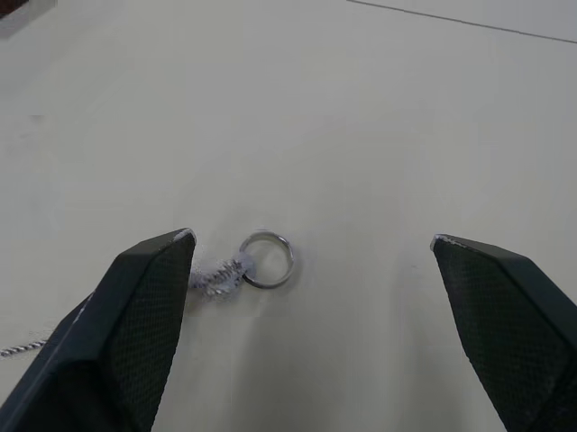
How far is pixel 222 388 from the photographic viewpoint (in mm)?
106

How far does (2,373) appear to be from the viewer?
0.360ft

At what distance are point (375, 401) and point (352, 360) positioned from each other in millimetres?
13

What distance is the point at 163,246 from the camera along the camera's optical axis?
0.266 ft

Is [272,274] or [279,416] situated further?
[272,274]

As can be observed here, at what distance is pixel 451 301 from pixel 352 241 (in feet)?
0.154

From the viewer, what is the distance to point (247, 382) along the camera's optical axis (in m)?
0.108

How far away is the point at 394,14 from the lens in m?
0.225

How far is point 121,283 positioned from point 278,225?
0.078 meters

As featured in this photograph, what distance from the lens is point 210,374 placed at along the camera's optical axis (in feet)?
0.356

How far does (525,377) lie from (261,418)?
7.0cm

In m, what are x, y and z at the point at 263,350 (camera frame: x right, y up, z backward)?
(-0.008, -0.044, -0.113)

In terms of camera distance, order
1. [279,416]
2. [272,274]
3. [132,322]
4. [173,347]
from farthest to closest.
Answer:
[272,274] > [279,416] > [173,347] > [132,322]

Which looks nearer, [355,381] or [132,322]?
[132,322]

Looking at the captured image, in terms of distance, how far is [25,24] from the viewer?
0.226m

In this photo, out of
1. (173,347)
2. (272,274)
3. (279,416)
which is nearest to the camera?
(173,347)

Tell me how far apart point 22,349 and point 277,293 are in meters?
0.086

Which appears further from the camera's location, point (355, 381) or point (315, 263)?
point (315, 263)

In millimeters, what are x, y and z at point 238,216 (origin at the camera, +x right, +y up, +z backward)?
(-20, 0, -140)

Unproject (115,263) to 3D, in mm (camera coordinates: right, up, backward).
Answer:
(-35, -10, -70)

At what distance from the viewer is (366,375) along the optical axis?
0.352ft

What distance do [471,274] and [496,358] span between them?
19 mm

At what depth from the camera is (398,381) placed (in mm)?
105
